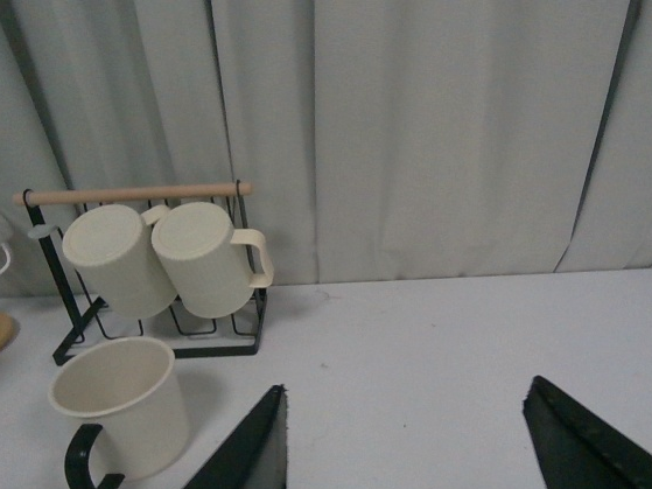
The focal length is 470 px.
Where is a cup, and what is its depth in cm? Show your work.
Location: (118, 390)
Edge pixels: (104, 343), (133, 479)
Apparent size = sqrt((133 - 104)**2 + (479 - 343)**2) = 139 px
True size ~ 11.6 cm
Distance = focal length * true size / apparent size = 470 * 11.6 / 139 = 39.2 cm
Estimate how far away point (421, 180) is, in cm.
56.4
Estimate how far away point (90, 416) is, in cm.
33.1
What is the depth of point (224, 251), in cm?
43.8
